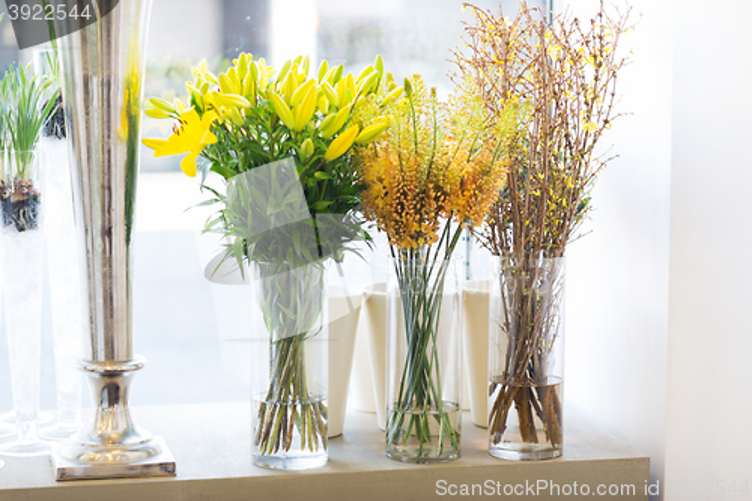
Planning a pinch grasp: is the glass vase at 423,358 narrower than the 0.3 m finger gap? yes
Could you tell me how long the yellow lily bouquet at 283,214 is in the real world, in meters? Roughly is fine. 0.8 m
I'm curious how long the glass vase at 423,358 is. Report lengths in meters. Roughly is fine. 0.4 m
From the yellow lily flower at 187,139, how far is the yellow lily bouquet at 283,214, in meters? Roughly is fine. 0.2 m
Give the depth of the yellow lily flower at 187,139 relative to the camera. Report lengths in meters. Roughly is fine. 2.2 m
